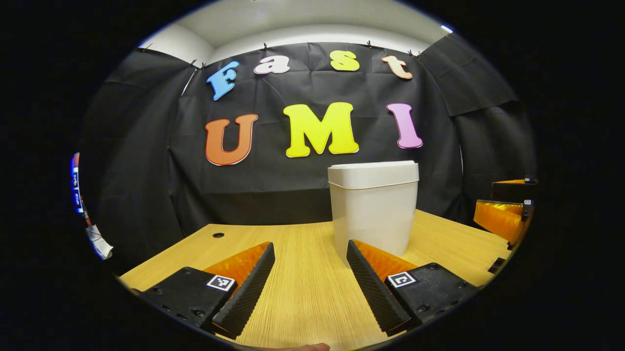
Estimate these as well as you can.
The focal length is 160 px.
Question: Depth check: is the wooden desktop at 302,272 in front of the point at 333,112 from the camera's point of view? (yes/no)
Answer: yes

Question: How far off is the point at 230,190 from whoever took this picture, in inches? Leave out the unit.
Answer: 24.3

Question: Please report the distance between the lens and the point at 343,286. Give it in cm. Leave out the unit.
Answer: 22.6

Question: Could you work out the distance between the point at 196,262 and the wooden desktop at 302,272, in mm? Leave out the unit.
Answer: 287

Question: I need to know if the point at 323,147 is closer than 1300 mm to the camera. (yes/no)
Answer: yes

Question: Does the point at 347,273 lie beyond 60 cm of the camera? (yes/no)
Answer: no

